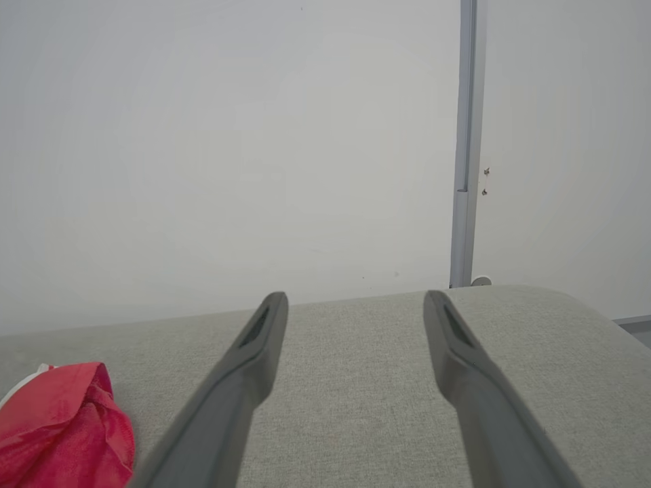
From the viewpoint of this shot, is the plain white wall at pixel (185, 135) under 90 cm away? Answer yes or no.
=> Yes
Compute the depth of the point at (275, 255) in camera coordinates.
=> The camera is 61.2 cm from the point at (275, 255).
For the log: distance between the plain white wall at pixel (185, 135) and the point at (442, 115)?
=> The distance is about 40.4 cm.
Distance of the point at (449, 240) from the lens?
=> It's 60.8 cm away.
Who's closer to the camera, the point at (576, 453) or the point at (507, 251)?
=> The point at (576, 453) is in front.
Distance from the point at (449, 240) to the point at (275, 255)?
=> Close to 32.0 cm.
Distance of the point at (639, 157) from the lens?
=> About 63.2 cm.
